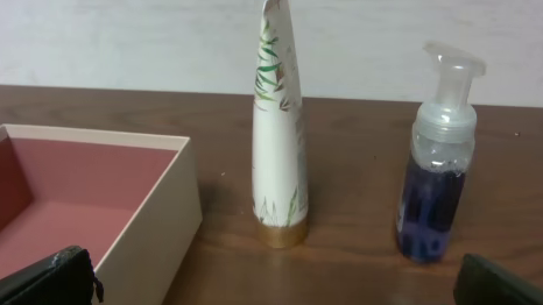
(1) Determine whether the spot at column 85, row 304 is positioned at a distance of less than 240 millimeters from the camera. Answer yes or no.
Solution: yes
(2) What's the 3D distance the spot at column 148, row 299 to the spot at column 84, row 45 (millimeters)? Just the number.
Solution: 521
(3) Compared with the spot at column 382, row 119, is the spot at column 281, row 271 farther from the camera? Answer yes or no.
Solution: no
